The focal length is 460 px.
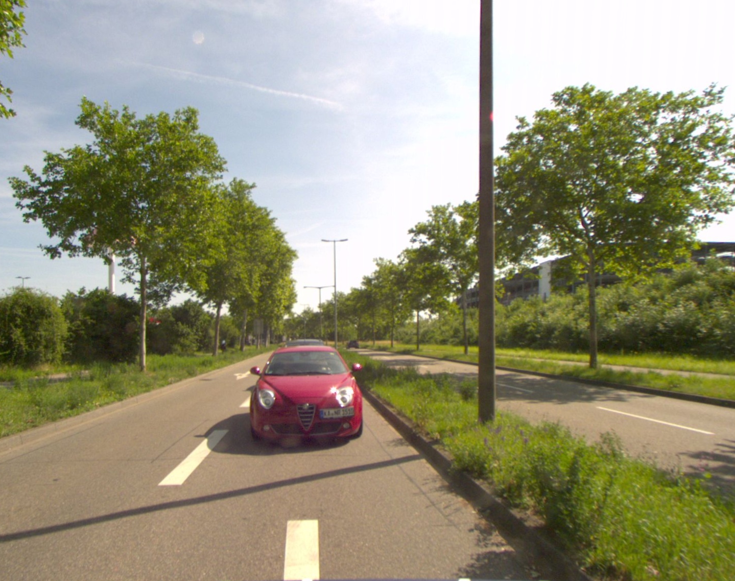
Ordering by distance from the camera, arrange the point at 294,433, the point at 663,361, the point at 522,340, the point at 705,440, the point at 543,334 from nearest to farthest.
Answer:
the point at 294,433, the point at 705,440, the point at 663,361, the point at 543,334, the point at 522,340

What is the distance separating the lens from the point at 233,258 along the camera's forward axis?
92.8 feet

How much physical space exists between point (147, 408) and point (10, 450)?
16.3 ft

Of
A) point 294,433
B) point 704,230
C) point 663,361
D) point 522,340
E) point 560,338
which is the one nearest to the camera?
point 294,433

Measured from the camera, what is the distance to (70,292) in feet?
95.0

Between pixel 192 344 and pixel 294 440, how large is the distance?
48.5 meters

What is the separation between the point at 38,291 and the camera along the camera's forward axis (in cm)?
2002

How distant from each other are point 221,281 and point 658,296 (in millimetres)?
32417

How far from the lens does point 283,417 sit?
6.21 metres

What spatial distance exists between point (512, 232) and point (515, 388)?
21.9 ft

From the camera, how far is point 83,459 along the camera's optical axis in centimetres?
611

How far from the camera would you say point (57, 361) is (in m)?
20.7

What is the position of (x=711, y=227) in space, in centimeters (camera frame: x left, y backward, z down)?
(-1240, -1945, -214)

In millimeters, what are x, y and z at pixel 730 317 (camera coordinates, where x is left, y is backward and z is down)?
(-19163, -27961, 1671)

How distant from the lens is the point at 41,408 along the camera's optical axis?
9131 mm

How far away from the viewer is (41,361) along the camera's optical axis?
20.6 m

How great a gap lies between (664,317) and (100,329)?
35.4 metres

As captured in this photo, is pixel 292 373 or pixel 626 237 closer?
pixel 292 373

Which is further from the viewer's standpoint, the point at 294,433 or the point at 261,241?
the point at 261,241

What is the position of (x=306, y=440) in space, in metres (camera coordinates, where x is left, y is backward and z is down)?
(0.90, -6.26, 2.10)

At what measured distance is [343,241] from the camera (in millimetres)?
41532

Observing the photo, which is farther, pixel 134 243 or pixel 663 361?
pixel 663 361

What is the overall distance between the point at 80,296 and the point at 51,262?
15587 mm
